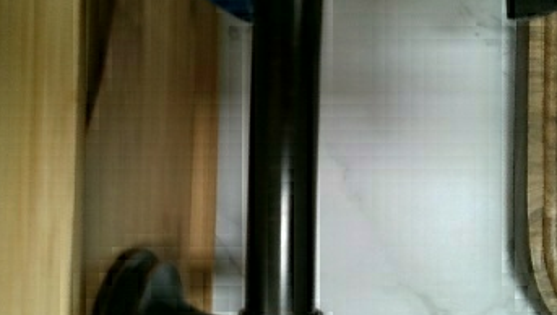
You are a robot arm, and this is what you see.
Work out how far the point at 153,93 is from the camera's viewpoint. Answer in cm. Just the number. 17.2
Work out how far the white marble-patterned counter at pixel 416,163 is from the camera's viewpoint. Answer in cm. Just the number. 22.8
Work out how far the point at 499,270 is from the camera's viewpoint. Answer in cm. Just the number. 22.2
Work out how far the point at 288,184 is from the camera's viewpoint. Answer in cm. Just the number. 14.5
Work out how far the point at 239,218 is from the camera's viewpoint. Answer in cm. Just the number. 23.6
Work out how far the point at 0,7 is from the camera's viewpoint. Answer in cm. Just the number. 11.3
